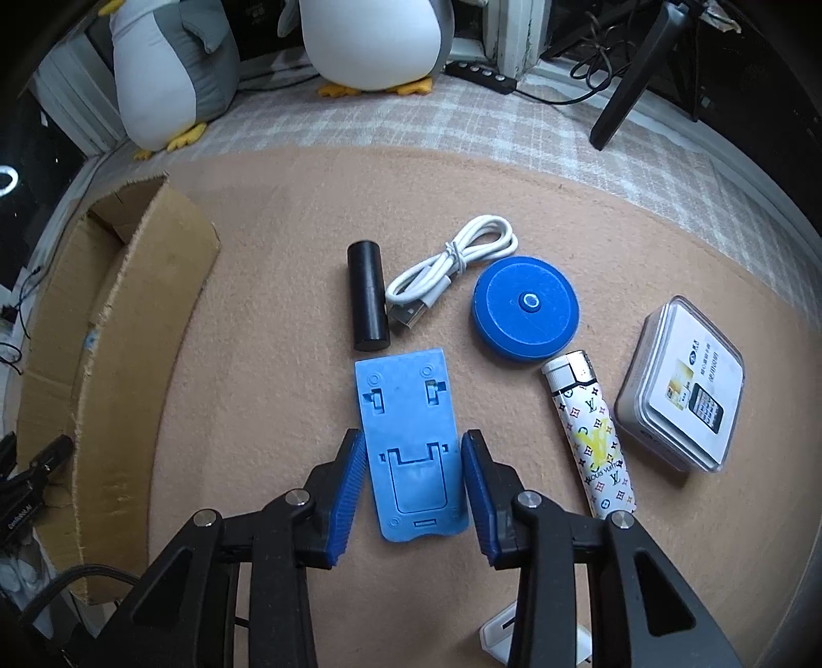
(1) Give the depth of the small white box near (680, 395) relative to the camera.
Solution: ~105 mm
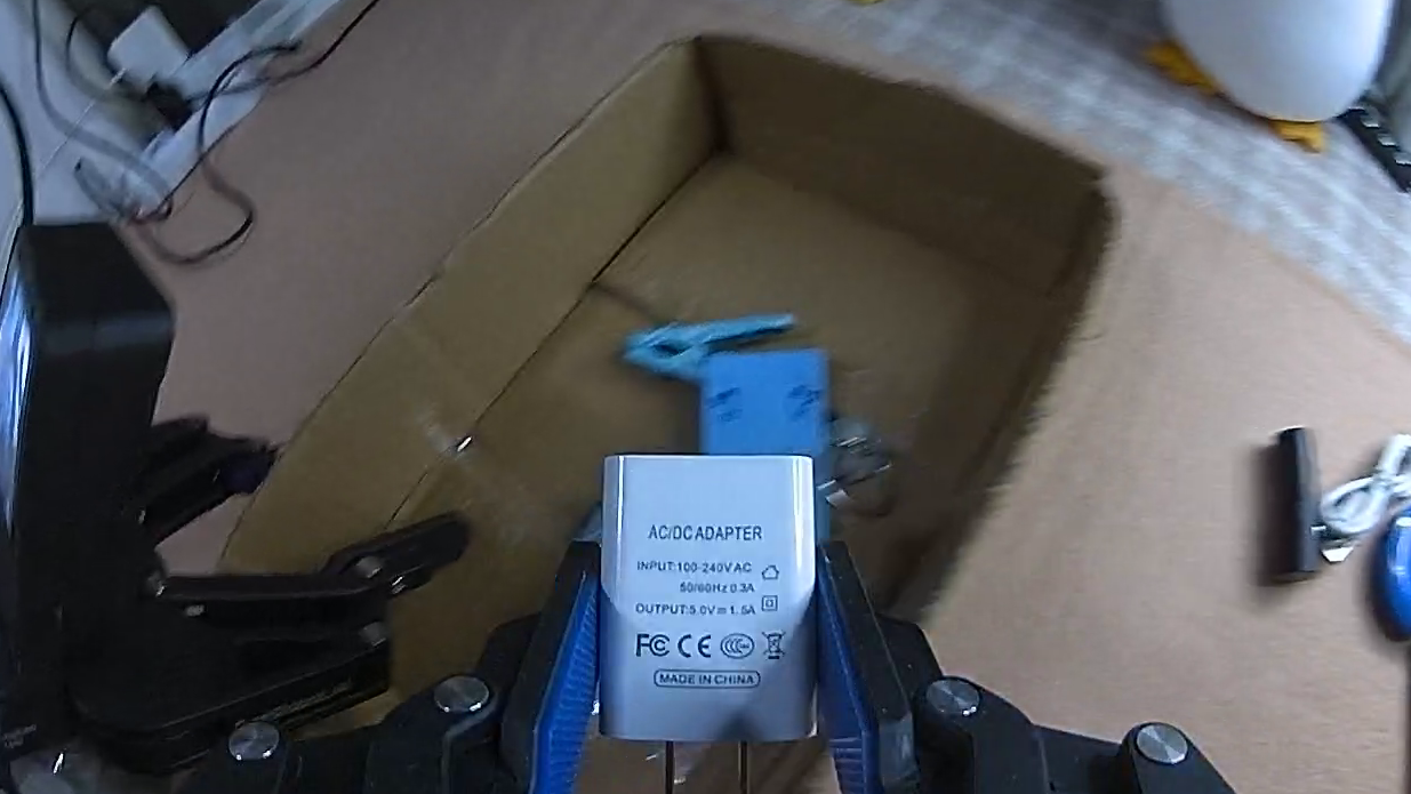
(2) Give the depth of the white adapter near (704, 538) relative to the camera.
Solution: ~108 mm
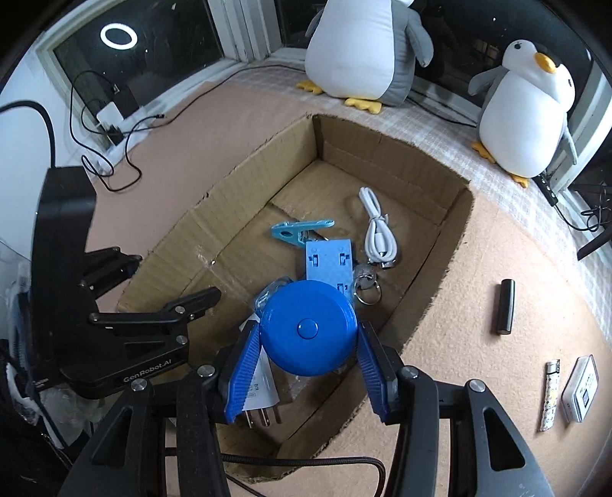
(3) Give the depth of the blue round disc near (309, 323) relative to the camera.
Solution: ~111 mm
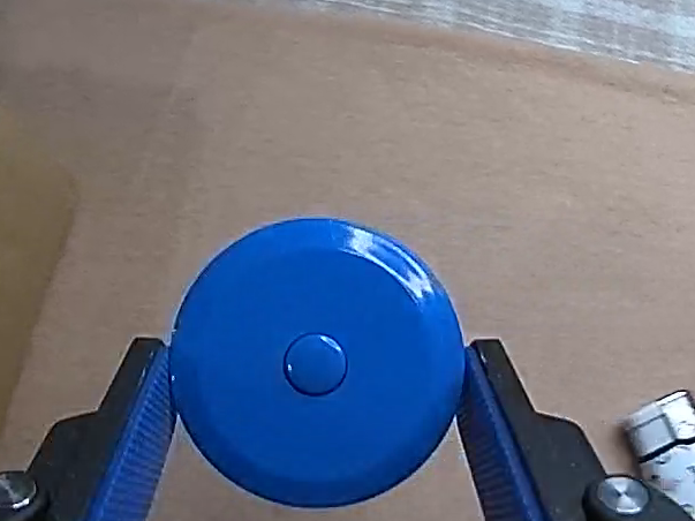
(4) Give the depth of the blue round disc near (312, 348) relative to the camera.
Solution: ~111 mm
